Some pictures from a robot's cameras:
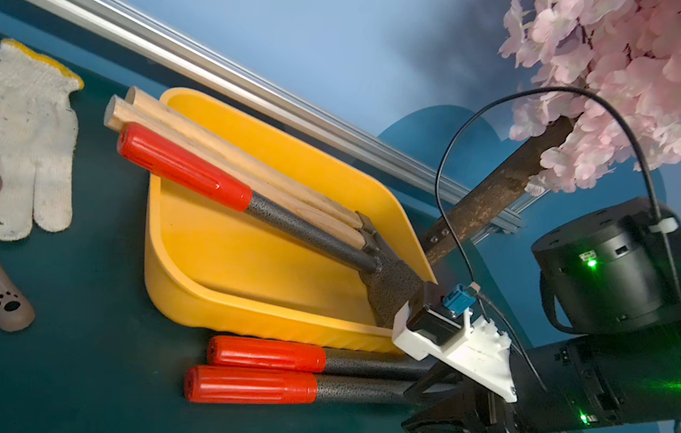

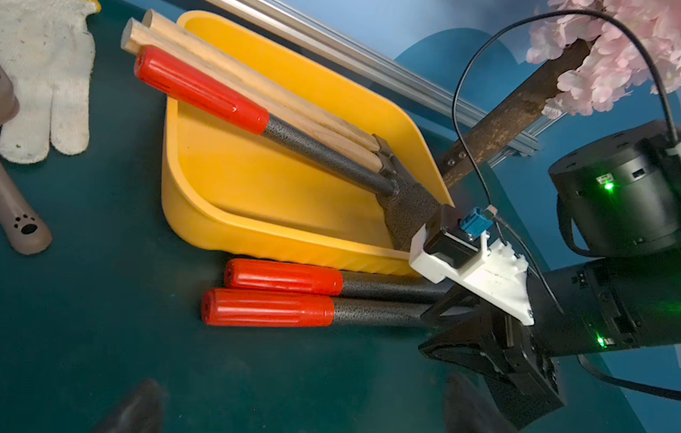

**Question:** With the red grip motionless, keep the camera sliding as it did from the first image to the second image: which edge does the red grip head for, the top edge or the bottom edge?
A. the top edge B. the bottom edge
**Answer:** A

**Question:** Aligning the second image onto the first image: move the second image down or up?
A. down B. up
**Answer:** A

